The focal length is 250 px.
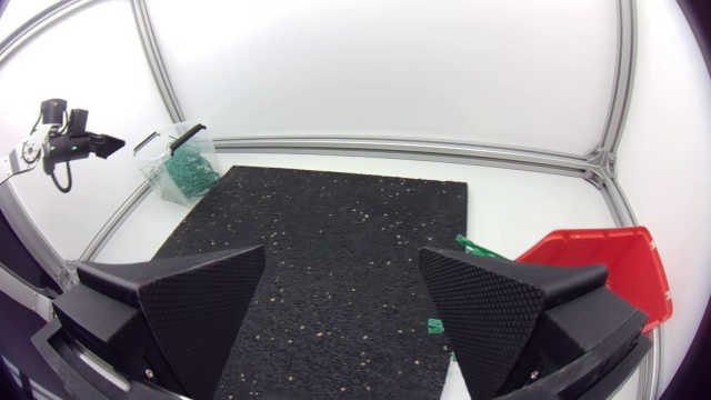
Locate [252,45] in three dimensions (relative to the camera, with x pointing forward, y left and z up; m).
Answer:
(0.542, 0.237, 0.365)

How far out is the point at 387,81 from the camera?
0.535m

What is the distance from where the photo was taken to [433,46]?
455 millimetres

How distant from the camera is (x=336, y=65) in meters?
0.545

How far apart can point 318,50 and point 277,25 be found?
135 millimetres

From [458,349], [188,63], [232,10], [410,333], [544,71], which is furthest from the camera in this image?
[188,63]

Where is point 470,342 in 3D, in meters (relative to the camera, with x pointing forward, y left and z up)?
(0.060, -0.039, -0.048)

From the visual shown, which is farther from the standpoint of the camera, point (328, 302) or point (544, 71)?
point (544, 71)

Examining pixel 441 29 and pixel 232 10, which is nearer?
pixel 441 29

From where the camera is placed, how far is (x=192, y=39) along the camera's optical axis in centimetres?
53.3

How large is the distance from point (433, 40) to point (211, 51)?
565mm

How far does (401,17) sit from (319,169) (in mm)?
393

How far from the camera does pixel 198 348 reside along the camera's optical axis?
5.2 centimetres

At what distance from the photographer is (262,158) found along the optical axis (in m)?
0.649

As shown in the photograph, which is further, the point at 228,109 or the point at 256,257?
the point at 228,109

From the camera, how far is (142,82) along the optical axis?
553 millimetres

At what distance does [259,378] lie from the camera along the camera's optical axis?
7.96 inches

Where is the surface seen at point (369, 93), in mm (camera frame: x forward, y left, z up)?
(559, -56, 218)

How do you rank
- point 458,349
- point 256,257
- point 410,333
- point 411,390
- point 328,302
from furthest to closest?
point 328,302 → point 410,333 → point 411,390 → point 256,257 → point 458,349

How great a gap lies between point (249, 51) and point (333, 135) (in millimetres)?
316

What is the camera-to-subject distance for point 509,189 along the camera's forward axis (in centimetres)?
44.1

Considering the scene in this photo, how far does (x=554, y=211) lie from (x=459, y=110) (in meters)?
0.304

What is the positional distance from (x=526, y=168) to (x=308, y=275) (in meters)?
0.497
